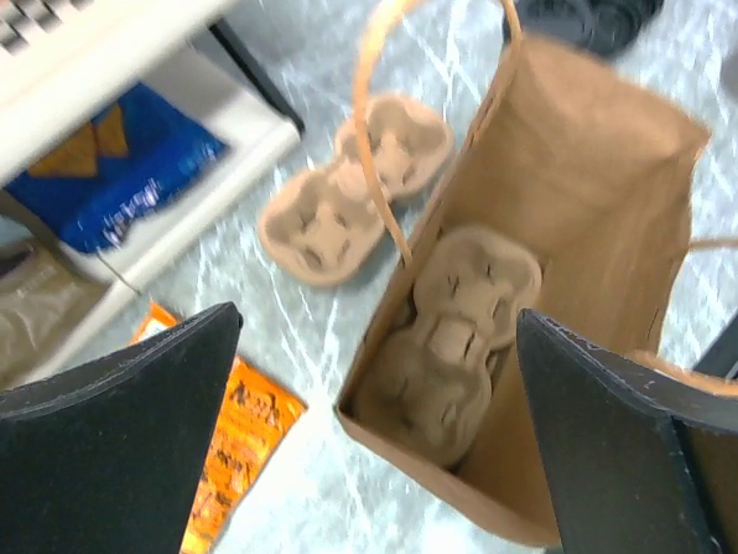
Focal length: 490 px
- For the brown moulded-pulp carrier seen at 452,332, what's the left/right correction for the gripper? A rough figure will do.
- Right by 6 cm
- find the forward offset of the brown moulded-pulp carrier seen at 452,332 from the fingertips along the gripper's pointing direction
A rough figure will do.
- 14 cm
